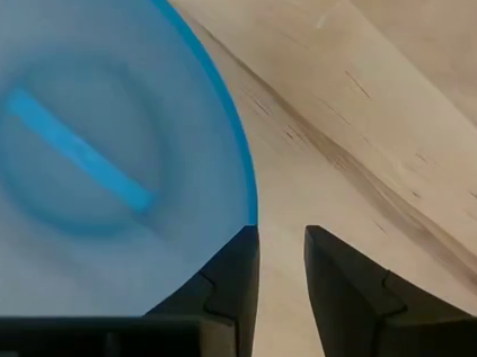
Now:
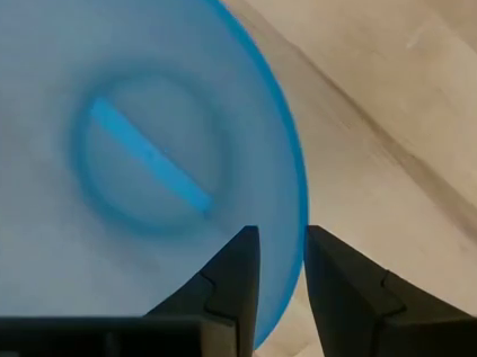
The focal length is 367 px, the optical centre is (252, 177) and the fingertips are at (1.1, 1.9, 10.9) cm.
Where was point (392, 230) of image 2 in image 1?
[316, 214]
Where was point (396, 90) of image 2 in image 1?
[309, 73]
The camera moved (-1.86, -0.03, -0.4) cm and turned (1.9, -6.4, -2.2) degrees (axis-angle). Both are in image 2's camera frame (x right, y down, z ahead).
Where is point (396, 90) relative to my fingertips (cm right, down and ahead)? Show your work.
Match in image 1: (309, 73)
Lens distortion: small
Corrected for the turn = (309, 73) rotated by (-1.9, 6.4, 2.2) degrees = (355, 87)
Shift in x = 355 - 396 = -41 px
Pixels from centre = 355 - 252 = 103 px
Depth = (focal length * move right - pixels from centre * move ahead) / shift = (367 * (-1.86) - 103 * (-0.4)) / (-41) = (-682.62 - (-41.2)) / (-41) = -641.42 / (-41) = 15.6 cm
Right of the camera = (x - centre x) * depth / focal length = (396 - 252) * 15.6 / 367 = 6.1 cm
Down from the camera = (y - centre y) * depth / focal length = (90 - 177) * 15.6 / 367 = -3.7 cm
Offset = (right, down, depth) - fingertips = (6.1, -3.7, 15.6) - (1.1, 1.9, 10.9) = (5.0, -5.6, 4.7) cm
Is that point where the fingertips would close? no
